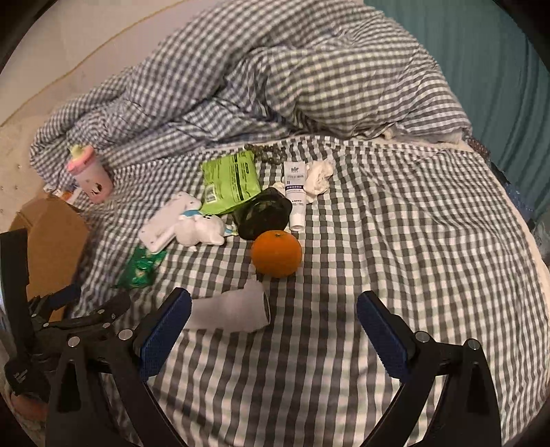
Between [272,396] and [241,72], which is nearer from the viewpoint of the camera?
[272,396]

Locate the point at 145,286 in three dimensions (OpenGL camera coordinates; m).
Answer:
(-0.175, -0.076, -0.241)

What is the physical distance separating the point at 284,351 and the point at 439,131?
481 millimetres

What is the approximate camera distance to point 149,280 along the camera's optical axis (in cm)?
24.0

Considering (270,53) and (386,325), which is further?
(270,53)

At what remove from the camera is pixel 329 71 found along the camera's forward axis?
0.269 meters

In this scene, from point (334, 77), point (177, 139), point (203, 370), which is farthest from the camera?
point (177, 139)

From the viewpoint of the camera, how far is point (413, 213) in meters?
0.243

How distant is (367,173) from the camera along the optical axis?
30.5 cm

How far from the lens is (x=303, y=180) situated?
296 mm

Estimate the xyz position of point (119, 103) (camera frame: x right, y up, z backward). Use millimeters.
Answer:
(-393, 322, -354)

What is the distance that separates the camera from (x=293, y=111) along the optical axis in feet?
1.108

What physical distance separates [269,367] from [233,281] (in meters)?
0.108

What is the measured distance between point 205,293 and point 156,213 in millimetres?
189

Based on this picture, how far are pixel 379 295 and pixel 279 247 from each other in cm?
11.9

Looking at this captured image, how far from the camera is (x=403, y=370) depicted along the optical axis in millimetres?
54

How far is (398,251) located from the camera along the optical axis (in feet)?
0.765

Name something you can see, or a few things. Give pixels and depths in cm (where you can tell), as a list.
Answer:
- teal curtain (498, 68)
- bunched checked duvet (292, 79): 29.1 cm
- white tube (296, 196): 28.1 cm
- orange (277, 253): 21.7 cm
- crumpled tissue (318, 177): 27.6 cm
- white cylinder (237, 311): 19.2 cm
